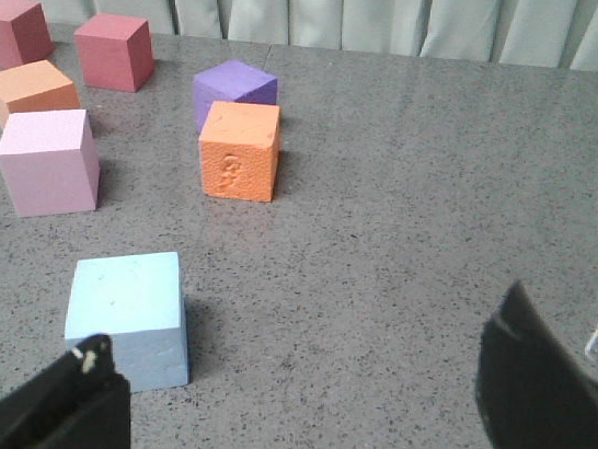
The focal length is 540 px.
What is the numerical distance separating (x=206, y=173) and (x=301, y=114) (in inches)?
6.68

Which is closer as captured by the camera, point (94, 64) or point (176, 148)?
point (176, 148)

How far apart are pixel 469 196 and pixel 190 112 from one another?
29.6cm

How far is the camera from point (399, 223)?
0.453 metres

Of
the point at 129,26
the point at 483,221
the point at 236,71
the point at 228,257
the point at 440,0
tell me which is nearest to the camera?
the point at 228,257

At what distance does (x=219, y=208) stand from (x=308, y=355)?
16.1 cm

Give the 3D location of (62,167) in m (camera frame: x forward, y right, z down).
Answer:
(0.413, -0.181, -0.044)

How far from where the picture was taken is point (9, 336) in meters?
0.351

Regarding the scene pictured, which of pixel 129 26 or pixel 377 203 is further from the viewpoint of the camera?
pixel 129 26

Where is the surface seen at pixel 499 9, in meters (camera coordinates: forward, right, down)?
(0.659, 0.242, -0.259)

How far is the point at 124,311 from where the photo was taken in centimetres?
29.9

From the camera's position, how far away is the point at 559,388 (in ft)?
0.283

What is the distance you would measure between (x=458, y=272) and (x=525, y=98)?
1.029ft

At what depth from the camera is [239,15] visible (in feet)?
2.286

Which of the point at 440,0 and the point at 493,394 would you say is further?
the point at 440,0

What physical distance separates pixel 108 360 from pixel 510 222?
0.417 m

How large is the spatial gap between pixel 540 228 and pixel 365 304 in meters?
0.179

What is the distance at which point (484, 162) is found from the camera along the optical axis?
0.528 m

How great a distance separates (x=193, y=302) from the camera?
38.0 centimetres

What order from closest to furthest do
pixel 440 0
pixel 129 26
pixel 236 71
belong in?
pixel 236 71, pixel 129 26, pixel 440 0

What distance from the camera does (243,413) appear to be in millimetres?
319

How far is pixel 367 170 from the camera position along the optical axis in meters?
0.509

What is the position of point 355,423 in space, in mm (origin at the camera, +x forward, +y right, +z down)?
(318, 33, 116)
